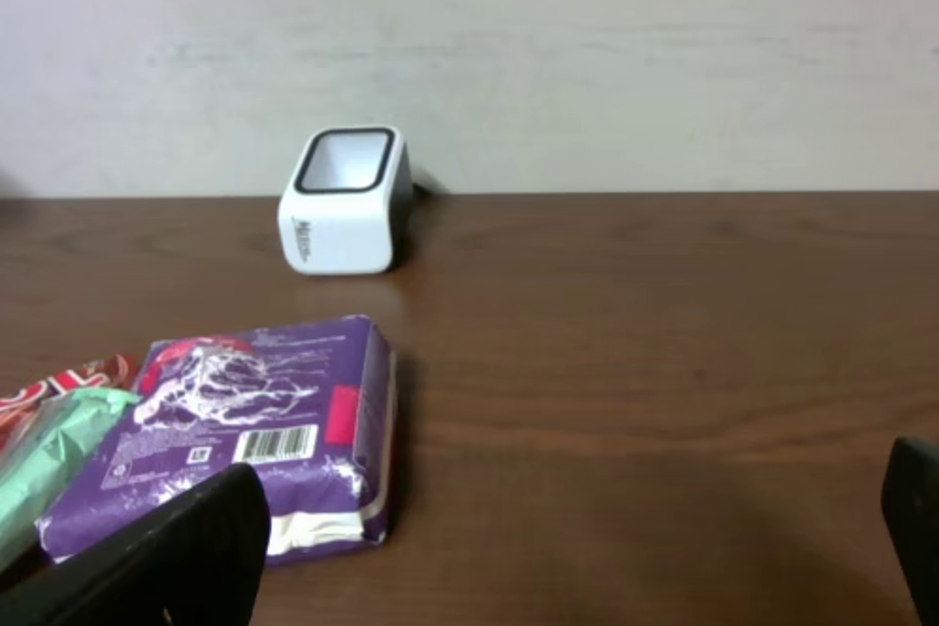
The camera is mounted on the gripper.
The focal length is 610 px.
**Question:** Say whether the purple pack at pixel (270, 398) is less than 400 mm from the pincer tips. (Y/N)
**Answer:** Y.

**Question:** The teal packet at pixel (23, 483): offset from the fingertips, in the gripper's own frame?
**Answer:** 246 mm left, 127 mm down, 140 mm forward.

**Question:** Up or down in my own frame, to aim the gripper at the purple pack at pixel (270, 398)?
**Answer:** Down.

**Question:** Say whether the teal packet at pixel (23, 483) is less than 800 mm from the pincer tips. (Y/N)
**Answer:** Y.

